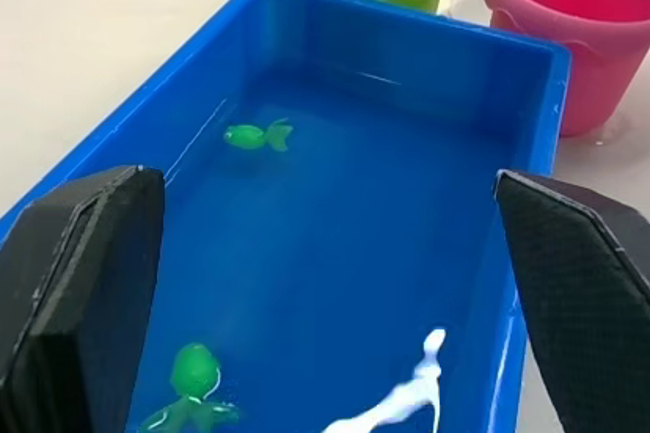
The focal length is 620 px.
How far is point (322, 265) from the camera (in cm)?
27.3
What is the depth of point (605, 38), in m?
0.315
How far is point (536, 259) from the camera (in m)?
0.085
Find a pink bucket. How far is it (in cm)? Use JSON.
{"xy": [591, 0], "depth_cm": 38.9}
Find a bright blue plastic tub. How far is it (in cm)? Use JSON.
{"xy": [316, 259], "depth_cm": 27.6}
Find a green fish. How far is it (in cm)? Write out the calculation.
Position in the image: (245, 137)
Opposite edges: (223, 134), (288, 134)
Size in pixels = 288 - 223 = 65 px
True size ≈ 3.6 cm
Distance = focal length * true size / size in pixels = 620 * 3.6 / 65 = 34.3 cm
